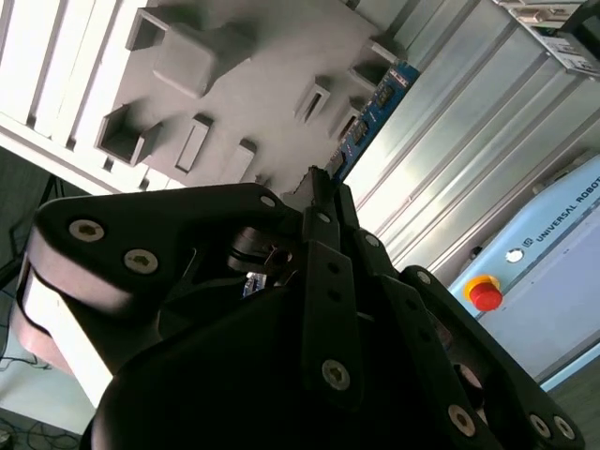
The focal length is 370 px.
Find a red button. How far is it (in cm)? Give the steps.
Location: (486, 297)
Opposite edges: (475, 287), (496, 308)
Size in the image = √((496 − 475)² + (308 − 287)²) = 30 px
Actual size ≈ 3.0 cm
Distance = focal length × actual size ÷ size in the image = 370 × 3.0 ÷ 30 = 37.0 cm
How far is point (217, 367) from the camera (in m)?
0.07
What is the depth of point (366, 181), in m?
0.37
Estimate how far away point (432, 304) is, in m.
0.12
